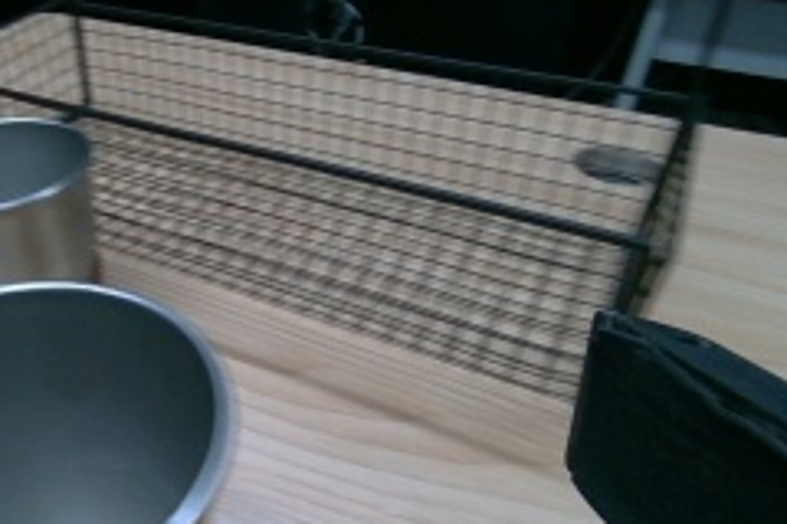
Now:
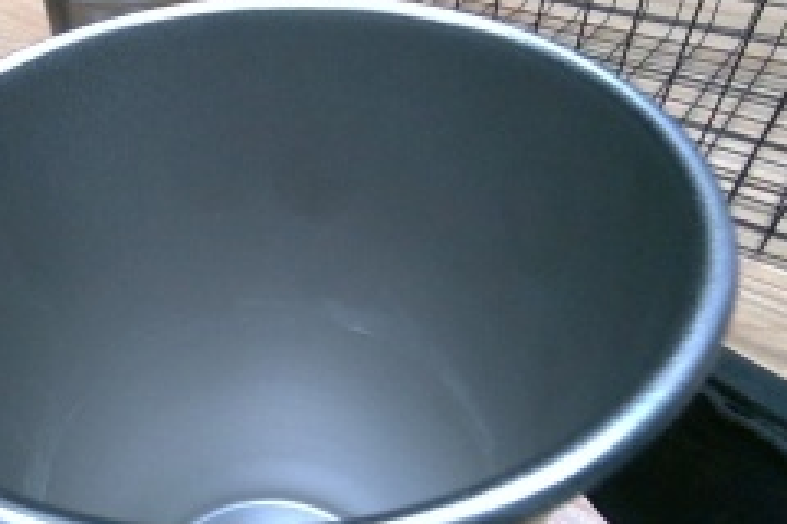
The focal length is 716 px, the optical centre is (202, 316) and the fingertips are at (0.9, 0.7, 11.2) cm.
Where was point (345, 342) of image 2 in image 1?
[110, 474]
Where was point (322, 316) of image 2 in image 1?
[93, 459]
